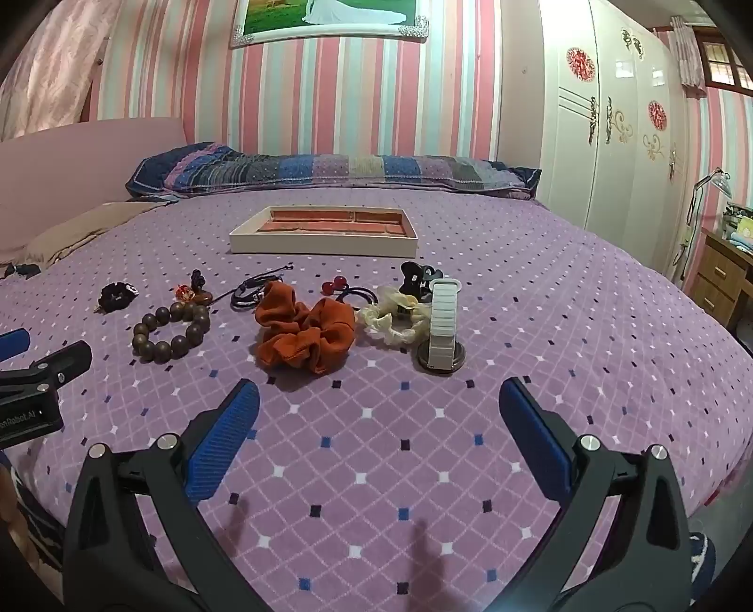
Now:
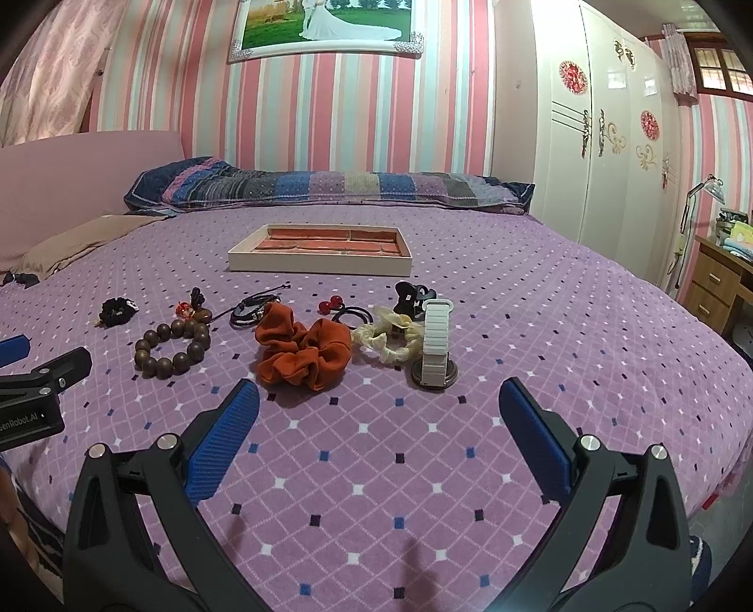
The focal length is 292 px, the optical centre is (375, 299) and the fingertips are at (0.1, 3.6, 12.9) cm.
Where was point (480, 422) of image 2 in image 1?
[489, 407]
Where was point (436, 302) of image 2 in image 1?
[444, 282]
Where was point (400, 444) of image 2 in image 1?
[406, 430]
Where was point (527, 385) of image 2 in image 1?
[535, 372]
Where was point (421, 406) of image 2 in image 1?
[427, 390]
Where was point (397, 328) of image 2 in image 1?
[403, 309]
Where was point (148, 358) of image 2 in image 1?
[147, 342]
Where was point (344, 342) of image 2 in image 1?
[347, 323]
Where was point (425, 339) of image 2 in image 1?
[432, 320]
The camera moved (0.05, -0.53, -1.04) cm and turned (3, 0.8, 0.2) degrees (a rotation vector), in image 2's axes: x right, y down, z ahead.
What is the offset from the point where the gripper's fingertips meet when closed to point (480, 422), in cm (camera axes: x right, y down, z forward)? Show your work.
In image 1: (489, 407)
Lens distortion: too large to triangulate
Estimated depth ≈ 20.9 cm
Right of the camera ≈ 8.4 cm
Down from the camera ≈ 9.8 cm
Offset = (right, down, depth) - fingertips = (8.4, 9.8, 20.9) - (0.1, 3.6, 12.9) = (8.3, 6.2, 8.0) cm
Between the fingers? no
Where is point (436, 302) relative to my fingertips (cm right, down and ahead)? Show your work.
In image 1: (444, 282)
Lens distortion: small
With the camera's turn undone = (444, 282) rotated by (-3, -0.8, -0.2) degrees = (440, 297)
Disparity in y = 297 - 302 = -5 px, too small to triangulate
Estimated depth ≈ 26.6 cm
Right of the camera = (x - centre x) * depth / focal length = (436 - 375) * 26.6 / 292 = 5.6 cm
Down from the camera = (y - centre y) * depth / focal length = (302 - 299) * 26.6 / 292 = 0.3 cm
Offset = (right, down, depth) - fingertips = (5.6, 0.3, 26.6) - (0.1, 3.6, 12.9) = (5.5, -3.3, 13.7) cm
Between the fingers? no
